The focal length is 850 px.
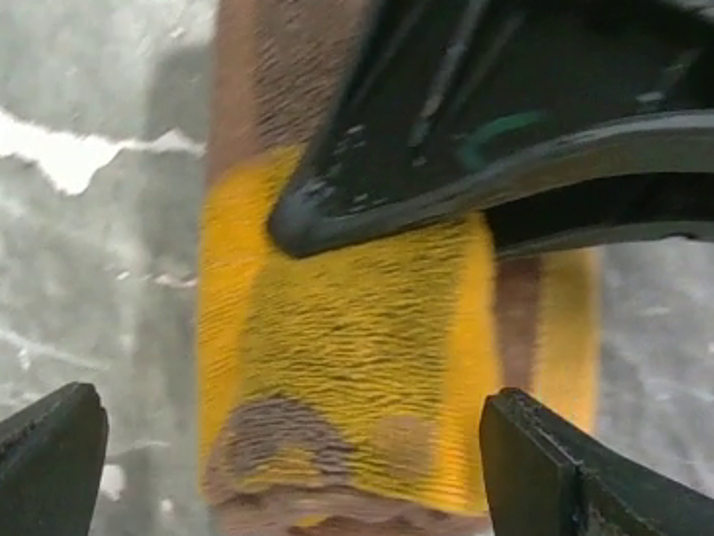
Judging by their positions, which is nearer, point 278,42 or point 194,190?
point 278,42

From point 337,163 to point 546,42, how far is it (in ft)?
0.160

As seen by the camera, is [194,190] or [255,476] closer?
[255,476]

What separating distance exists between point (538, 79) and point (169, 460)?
0.414ft

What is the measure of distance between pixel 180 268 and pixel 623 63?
0.397ft

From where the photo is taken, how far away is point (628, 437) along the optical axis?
0.950ft

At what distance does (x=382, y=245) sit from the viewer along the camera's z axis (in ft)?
0.577

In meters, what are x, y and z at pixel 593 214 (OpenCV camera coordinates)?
(0.050, -0.011, 0.182)

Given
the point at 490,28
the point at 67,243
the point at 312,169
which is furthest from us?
the point at 67,243

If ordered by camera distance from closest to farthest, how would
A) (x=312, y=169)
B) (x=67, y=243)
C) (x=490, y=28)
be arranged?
(x=490, y=28)
(x=312, y=169)
(x=67, y=243)

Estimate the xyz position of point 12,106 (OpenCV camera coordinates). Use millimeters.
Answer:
(-84, -39, 204)

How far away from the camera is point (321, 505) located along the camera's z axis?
0.554 feet

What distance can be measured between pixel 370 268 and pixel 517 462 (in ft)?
0.216

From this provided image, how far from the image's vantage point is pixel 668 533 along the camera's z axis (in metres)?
0.080

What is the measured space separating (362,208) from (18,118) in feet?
0.301

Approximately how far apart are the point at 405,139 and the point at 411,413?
0.054 m

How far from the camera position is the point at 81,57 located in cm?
21.5

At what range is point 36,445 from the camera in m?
0.112

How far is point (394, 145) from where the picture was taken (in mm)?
173

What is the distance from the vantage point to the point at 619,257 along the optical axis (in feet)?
0.987

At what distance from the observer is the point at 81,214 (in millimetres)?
208

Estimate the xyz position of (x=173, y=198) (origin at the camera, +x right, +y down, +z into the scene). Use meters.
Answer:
(-0.048, -0.018, 0.221)

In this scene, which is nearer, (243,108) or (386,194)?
(386,194)
